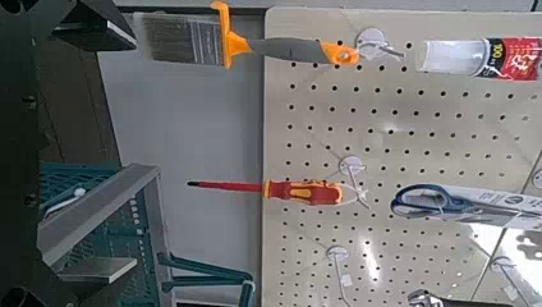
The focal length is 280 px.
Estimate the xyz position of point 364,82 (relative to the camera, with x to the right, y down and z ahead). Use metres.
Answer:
(0.124, -0.100, 0.373)

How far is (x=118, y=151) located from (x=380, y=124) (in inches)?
17.23

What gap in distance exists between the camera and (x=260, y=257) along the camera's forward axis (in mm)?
557

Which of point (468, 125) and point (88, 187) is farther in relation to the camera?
point (468, 125)

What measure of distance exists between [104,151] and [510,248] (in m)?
0.70

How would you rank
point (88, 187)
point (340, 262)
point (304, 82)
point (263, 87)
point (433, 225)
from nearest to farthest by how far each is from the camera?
point (88, 187), point (304, 82), point (263, 87), point (433, 225), point (340, 262)

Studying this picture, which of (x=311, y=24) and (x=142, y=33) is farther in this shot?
(x=311, y=24)

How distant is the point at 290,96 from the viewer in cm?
39.0

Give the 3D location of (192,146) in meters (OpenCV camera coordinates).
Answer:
(-0.136, -0.018, 0.469)

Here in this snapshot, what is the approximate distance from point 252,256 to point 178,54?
409 millimetres

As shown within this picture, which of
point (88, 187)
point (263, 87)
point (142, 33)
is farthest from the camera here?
point (263, 87)

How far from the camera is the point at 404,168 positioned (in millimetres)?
420

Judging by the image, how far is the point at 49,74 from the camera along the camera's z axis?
35.2 centimetres

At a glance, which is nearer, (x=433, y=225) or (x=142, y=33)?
(x=142, y=33)

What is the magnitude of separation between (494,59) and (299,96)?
0.21 m

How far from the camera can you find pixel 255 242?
0.54m

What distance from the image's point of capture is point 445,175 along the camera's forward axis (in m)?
0.42

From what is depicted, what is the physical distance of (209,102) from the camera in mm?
434

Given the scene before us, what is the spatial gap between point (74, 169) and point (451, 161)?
496 millimetres

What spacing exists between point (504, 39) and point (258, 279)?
55.2cm

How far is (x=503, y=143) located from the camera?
39.2 cm

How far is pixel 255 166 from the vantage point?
47.3cm

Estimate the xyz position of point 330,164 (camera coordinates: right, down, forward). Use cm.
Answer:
(8.9, 1.2, 42.7)
